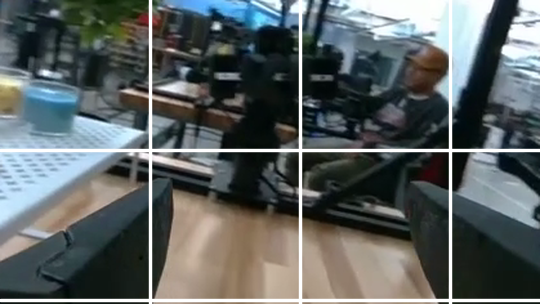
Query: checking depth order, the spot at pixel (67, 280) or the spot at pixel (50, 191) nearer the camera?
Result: spot at pixel (67, 280)
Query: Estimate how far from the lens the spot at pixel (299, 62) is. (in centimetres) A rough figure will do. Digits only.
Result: 58
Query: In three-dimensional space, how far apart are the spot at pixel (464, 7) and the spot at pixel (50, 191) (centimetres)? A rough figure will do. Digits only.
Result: 479
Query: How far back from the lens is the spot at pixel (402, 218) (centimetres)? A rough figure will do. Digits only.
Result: 94
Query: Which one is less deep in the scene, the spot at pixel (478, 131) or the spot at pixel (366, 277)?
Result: spot at pixel (366, 277)
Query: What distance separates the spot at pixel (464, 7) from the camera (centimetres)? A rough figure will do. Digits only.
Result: 428
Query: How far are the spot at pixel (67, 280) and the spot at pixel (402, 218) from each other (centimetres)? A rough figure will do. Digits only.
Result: 94
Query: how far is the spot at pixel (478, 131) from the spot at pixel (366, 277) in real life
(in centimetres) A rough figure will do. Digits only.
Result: 40
